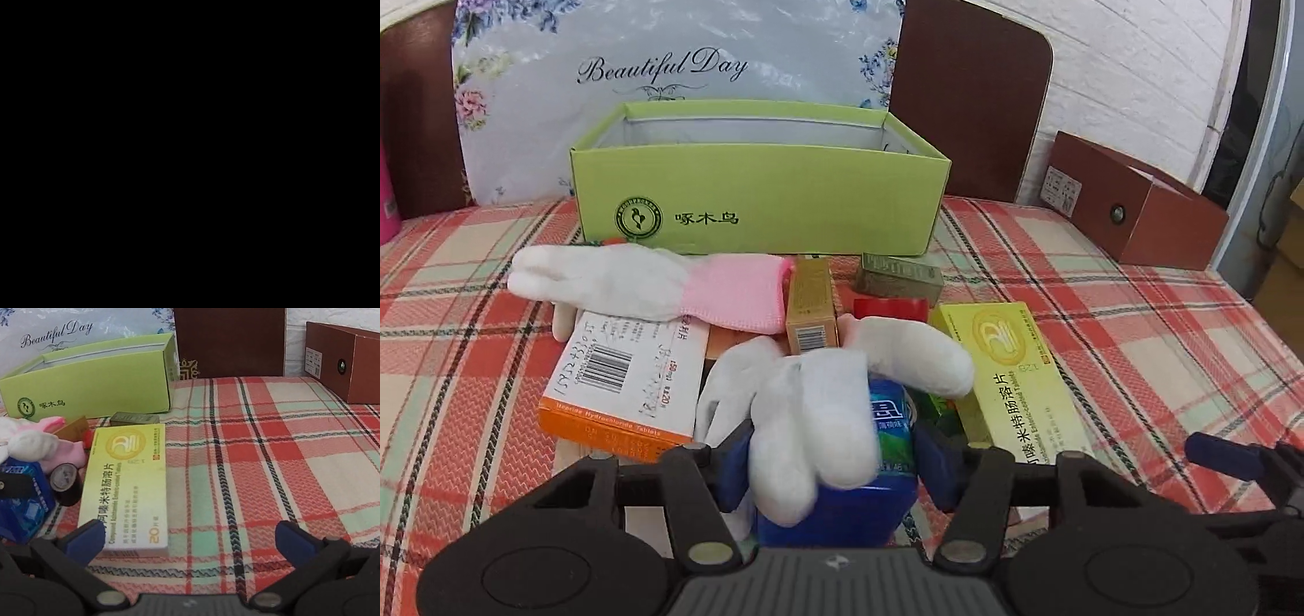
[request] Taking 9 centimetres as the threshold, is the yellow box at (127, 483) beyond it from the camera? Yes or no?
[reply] yes
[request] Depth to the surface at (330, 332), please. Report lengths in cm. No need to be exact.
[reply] 36 centimetres
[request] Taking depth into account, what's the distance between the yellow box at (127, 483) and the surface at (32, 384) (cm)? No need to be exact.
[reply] 27 centimetres
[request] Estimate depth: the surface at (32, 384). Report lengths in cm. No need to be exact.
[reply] 34 centimetres
